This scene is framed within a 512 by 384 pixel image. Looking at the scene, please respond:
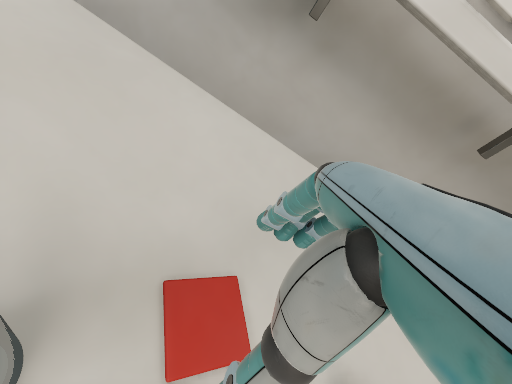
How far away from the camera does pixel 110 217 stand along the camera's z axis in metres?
0.28

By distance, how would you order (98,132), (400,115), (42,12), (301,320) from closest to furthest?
(301,320)
(98,132)
(42,12)
(400,115)

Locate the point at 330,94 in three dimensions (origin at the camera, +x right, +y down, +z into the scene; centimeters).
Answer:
(36.5, -47.8, 122.9)

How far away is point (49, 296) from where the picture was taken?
0.712 feet

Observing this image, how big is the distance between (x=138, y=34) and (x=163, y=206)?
1.34 metres

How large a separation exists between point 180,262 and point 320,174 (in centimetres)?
21.9

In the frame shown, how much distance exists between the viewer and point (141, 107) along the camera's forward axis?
0.41 metres

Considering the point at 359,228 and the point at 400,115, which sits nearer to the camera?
the point at 359,228

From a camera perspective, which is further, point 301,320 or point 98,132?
point 98,132

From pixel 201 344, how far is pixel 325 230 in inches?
6.60

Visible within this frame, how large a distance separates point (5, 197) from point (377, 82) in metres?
1.31

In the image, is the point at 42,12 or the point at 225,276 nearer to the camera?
the point at 225,276

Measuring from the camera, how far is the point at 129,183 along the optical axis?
0.32 metres

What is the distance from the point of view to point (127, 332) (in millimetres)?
230

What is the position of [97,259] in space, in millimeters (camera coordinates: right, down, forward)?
(-159, 68, 251)

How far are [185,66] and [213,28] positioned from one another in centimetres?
25.0

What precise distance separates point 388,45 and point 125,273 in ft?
4.12

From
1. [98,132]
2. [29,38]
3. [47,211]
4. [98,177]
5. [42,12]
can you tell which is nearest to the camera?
[47,211]

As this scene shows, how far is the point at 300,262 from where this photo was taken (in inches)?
3.72

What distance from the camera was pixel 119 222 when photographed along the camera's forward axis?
0.28 meters

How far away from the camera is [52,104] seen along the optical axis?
327mm

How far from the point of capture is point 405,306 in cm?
6.3

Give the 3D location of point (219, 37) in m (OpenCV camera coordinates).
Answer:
(-0.173, -0.732, 1.189)
